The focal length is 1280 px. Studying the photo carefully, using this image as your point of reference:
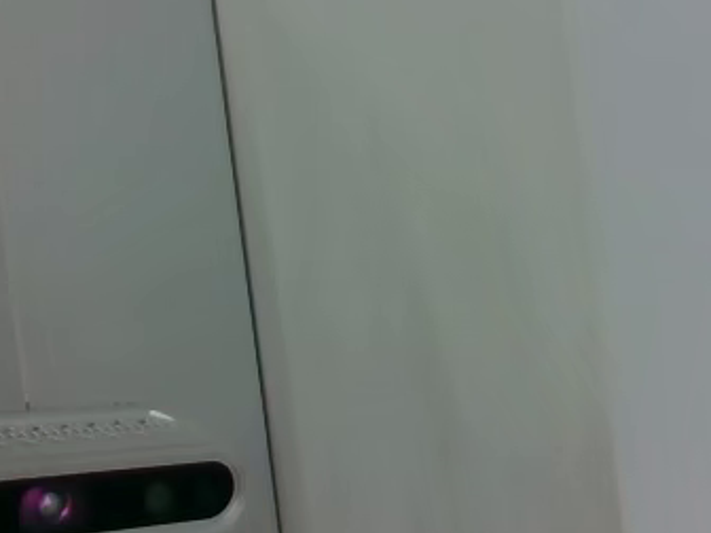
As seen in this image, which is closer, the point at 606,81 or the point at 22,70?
the point at 606,81

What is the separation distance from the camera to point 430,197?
3.367ft

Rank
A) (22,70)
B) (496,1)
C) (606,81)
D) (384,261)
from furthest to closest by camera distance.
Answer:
(22,70)
(384,261)
(496,1)
(606,81)

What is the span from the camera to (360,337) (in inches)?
47.75

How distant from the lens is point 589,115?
2.386ft

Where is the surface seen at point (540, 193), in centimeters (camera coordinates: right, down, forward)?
(12.4, -4.9, 85.5)

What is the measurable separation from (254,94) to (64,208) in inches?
10.59

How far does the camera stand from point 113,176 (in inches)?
59.84

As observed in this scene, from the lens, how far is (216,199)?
1538mm

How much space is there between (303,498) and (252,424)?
0.417 feet

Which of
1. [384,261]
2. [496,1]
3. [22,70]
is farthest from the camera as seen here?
[22,70]

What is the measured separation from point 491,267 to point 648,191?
10.37 inches

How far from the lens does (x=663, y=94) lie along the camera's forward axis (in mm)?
655

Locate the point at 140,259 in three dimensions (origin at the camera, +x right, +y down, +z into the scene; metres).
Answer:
(-0.254, -0.009, 1.517)

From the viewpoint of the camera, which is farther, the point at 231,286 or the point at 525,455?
the point at 231,286

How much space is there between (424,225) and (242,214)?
54.0 cm

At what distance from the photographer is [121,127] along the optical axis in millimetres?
1527

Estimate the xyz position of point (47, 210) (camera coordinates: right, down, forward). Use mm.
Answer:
(-360, -66, 1505)

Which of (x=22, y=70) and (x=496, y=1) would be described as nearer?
(x=496, y=1)

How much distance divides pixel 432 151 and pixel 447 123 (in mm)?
38

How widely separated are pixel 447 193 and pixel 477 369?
0.453 ft

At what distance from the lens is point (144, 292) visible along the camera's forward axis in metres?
1.514

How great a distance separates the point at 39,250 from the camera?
1.498 meters
